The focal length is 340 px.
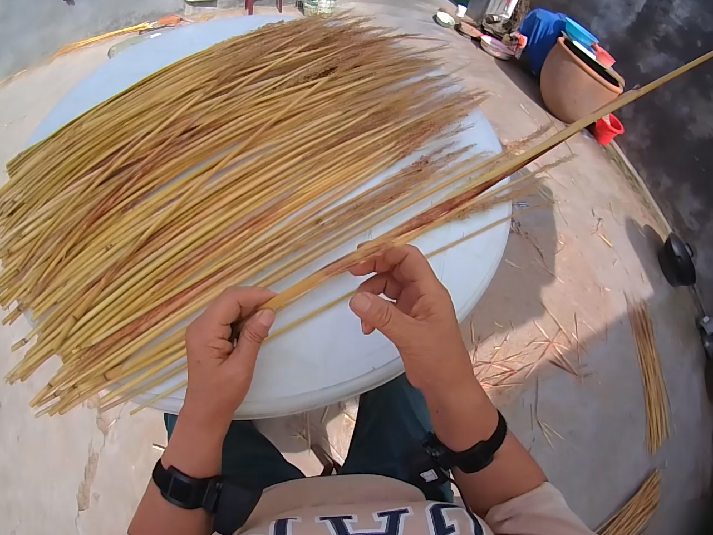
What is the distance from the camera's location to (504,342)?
46.87 inches

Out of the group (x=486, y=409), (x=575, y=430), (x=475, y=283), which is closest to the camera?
(x=486, y=409)

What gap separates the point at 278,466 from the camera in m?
0.47

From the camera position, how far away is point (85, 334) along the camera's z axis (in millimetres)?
272

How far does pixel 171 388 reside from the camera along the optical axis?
28.6 centimetres

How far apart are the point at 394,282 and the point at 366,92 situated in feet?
1.26

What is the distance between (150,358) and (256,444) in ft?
0.99

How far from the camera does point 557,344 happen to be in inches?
49.44

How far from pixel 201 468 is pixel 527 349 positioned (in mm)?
1261

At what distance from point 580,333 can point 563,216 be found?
0.70 meters

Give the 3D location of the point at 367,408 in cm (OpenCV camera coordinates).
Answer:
(2.2, 24.3, 55.6)

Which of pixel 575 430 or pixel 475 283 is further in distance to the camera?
pixel 575 430

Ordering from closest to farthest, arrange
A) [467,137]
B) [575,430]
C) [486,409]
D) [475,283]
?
[486,409]
[475,283]
[467,137]
[575,430]

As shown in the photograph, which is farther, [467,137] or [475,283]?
[467,137]

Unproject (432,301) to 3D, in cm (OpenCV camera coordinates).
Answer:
(5.7, 2.5, 25.2)

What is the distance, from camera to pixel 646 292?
1648 mm

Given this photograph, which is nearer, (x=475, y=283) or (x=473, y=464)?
(x=473, y=464)

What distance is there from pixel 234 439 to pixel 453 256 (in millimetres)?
439

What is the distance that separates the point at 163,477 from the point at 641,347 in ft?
6.82

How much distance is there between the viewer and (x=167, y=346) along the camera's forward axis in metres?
0.29

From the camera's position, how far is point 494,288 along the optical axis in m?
1.27

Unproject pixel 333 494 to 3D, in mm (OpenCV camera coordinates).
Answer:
(-25, 283, 359)

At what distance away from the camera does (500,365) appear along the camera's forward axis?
44.57 inches
